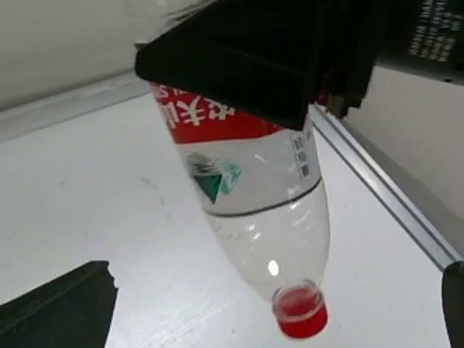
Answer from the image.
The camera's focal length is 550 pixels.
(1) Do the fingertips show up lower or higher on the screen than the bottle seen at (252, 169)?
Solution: Lower.
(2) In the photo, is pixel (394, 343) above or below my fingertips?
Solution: Below.
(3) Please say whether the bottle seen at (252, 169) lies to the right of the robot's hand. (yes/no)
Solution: No.
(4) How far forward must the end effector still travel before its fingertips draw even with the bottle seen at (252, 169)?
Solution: 10.0 cm.
